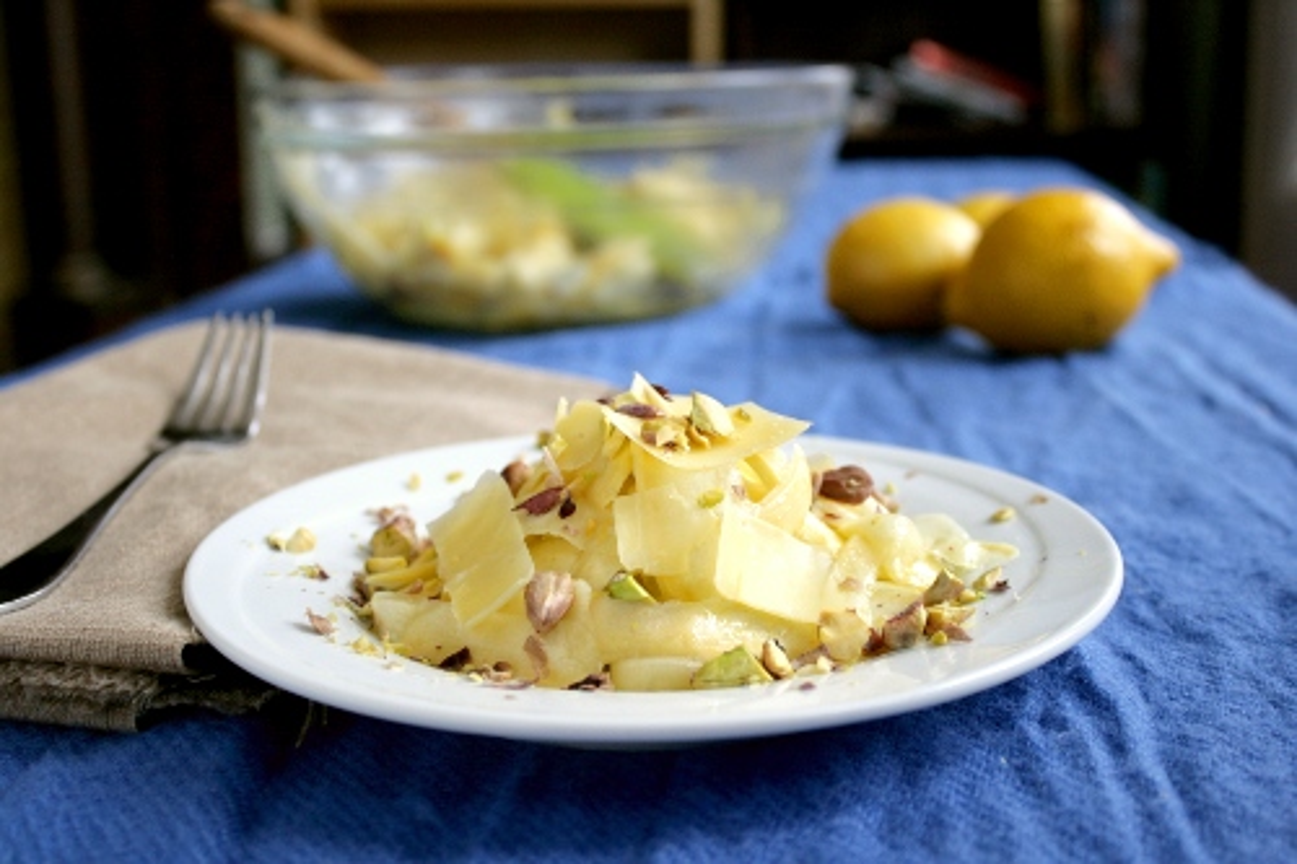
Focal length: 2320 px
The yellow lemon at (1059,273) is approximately 6cm in width.
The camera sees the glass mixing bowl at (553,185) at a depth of 99cm.
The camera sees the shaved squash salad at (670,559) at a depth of 51cm.
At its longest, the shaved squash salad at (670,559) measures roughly 14cm.
